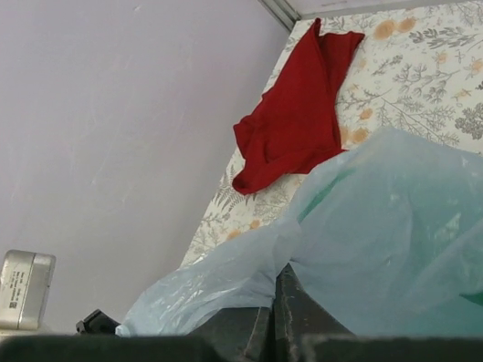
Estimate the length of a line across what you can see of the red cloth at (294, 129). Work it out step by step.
Actual size ≈ 32.3 cm
Opposite edges: (245, 194), (357, 48)
Size in pixels = √((357 − 245)² + (194 − 48)²) = 184 px
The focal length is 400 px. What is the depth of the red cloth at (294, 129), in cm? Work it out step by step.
Distance = focal length × actual size ÷ size in pixels = 400 × 32.3 ÷ 184 = 70.2 cm
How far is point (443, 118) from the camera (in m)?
0.54
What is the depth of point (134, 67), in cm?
68.3
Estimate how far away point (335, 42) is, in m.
0.68
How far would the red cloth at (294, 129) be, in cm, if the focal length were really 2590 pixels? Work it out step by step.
Distance = focal length × actual size ÷ size in pixels = 2590 × 32.3 ÷ 184 = 454.7 cm
